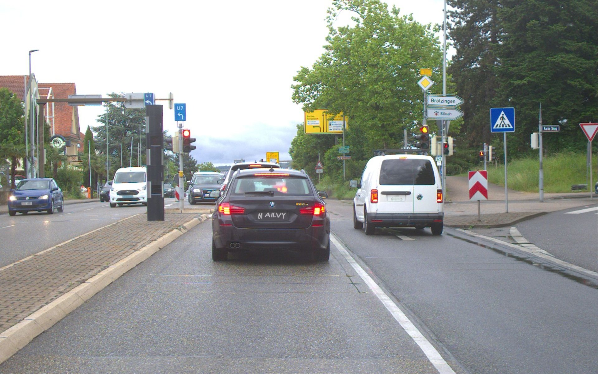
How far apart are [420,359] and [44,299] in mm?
4343

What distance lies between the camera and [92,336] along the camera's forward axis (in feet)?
30.7

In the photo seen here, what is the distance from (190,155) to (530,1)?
46.0 metres

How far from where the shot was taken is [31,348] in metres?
8.58

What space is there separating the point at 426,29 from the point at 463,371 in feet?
200

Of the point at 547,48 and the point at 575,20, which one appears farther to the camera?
the point at 547,48

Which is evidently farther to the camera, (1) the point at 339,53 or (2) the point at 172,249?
(1) the point at 339,53

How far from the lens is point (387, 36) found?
7217 centimetres

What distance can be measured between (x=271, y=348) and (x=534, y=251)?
37.7 ft

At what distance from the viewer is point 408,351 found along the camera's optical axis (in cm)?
875

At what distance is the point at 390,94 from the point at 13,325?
2376 inches

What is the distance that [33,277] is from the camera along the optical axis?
12968 millimetres

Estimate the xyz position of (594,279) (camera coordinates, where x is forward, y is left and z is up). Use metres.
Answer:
(14.74, -4.11, -1.33)

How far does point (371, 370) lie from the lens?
7.98 metres

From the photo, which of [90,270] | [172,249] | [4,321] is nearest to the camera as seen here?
[4,321]

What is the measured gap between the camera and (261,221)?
15488 mm

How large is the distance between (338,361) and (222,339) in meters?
1.34

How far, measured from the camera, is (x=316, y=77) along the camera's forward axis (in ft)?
238

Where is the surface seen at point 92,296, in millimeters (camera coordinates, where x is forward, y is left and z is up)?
(11704, 2241, -1238)

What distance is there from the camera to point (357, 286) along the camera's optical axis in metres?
13.6

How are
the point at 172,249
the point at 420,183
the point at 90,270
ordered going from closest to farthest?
1. the point at 90,270
2. the point at 172,249
3. the point at 420,183

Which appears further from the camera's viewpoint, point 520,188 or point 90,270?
point 520,188

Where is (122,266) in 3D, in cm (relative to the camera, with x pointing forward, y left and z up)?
(1452, 237, -113)
